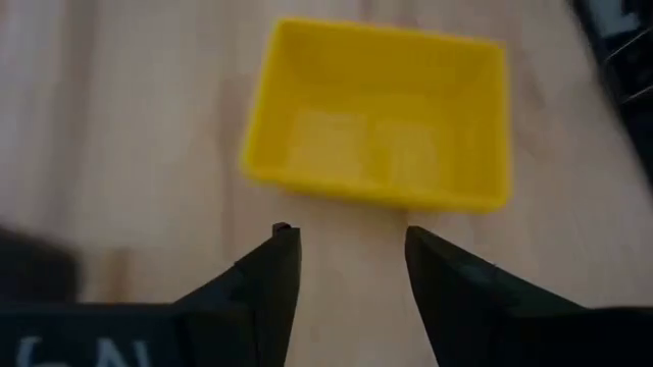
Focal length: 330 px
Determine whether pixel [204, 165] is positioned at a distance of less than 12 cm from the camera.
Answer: No.
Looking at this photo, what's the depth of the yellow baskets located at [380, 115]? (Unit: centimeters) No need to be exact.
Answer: Approximately 28 cm.
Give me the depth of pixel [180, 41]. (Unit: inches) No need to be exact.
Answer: 12 in from the camera.
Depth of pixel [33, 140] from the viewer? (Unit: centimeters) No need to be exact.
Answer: Maybe 27 cm.
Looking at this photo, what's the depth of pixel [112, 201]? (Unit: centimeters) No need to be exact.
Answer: It's 26 cm away.
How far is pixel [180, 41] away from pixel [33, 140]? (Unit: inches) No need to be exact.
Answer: Somewhere around 6 in.
